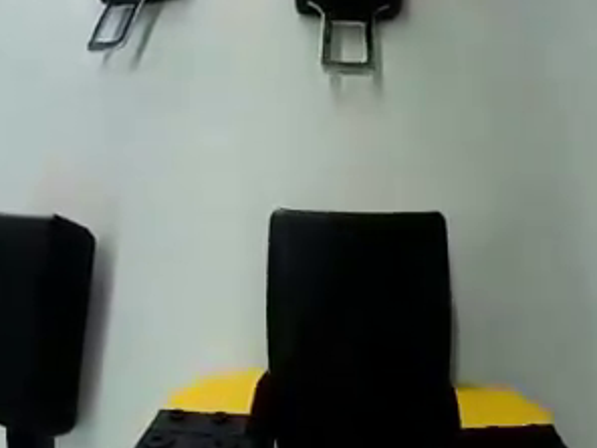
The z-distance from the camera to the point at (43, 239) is 118 millimeters.
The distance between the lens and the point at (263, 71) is 168 millimeters.
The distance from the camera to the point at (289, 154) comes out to 155 millimeters.
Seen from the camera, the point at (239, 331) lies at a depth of 136 millimeters.
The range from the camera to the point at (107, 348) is 136 millimeters.
